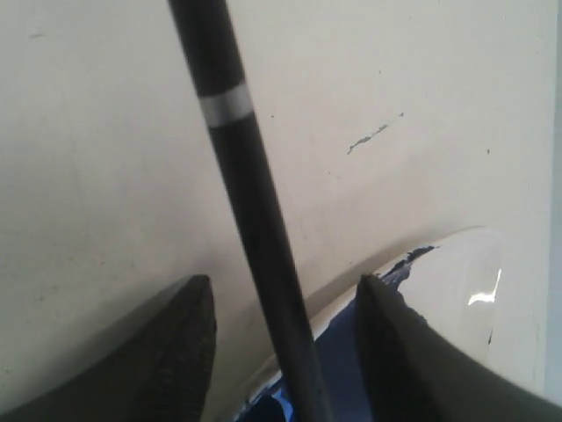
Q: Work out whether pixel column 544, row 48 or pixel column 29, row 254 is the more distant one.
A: pixel column 544, row 48
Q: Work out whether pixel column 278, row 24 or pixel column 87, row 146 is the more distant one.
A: pixel column 278, row 24
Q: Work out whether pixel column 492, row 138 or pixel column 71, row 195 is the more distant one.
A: pixel column 492, row 138
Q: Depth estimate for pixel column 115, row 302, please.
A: approximately 11.1 centimeters
